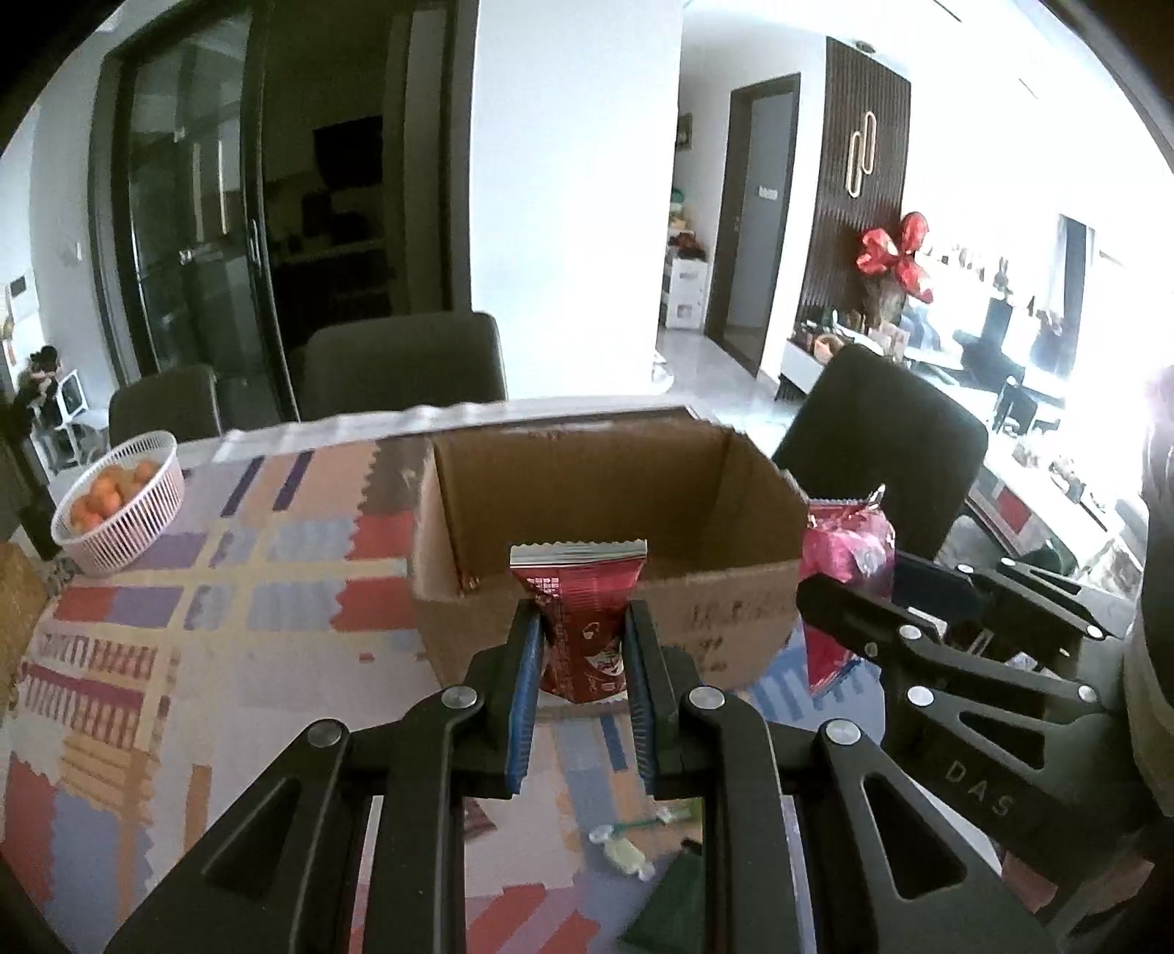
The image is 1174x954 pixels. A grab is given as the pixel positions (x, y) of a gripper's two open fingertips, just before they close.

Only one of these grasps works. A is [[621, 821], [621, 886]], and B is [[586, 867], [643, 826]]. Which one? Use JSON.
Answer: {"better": "B", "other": "slips"}

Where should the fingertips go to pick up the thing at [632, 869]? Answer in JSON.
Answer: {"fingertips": [[595, 869], [643, 834]]}

